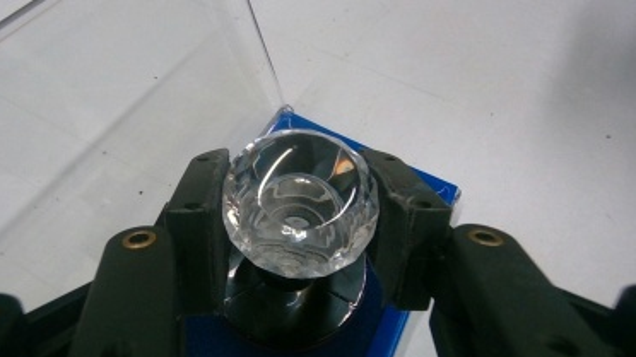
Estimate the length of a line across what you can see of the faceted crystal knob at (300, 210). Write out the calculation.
True span ≈ 3.9 cm
Opposite edges: (300, 130), (300, 277)
Span in the image = 277 - 130 = 147 px
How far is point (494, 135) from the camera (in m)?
0.189
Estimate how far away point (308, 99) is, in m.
0.197
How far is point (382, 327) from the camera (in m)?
0.126
